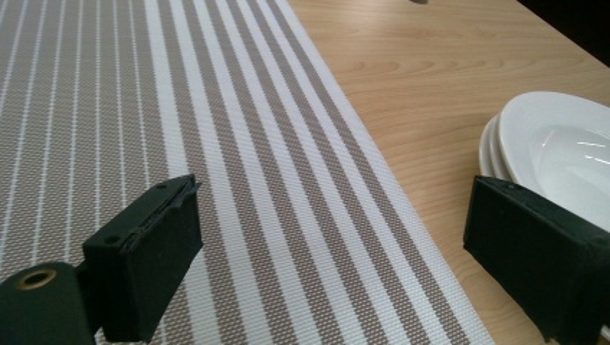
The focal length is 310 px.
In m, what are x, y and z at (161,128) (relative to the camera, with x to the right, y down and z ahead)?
(-0.095, -0.029, 0.207)

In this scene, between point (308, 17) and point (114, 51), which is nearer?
point (114, 51)

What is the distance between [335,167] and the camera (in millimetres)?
222

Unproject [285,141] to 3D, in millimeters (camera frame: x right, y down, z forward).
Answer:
(-14, -23, 226)

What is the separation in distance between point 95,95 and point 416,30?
1.171ft

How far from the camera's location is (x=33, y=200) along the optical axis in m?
0.16

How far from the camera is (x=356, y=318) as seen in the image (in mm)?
162

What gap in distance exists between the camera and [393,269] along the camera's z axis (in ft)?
0.60

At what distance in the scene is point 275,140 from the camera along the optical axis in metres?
0.22

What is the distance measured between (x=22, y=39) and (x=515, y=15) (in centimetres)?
64.5

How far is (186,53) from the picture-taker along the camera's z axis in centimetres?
25.9

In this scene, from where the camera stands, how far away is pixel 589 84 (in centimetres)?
41.4

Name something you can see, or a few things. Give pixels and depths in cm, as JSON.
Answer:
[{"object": "plates", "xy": [554, 144], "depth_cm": 24.9}]

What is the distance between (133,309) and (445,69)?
0.37 metres

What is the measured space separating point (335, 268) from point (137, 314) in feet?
0.42

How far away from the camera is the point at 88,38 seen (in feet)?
0.80

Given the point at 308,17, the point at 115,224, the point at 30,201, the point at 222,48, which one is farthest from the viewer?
the point at 308,17

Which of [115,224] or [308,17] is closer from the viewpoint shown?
[115,224]
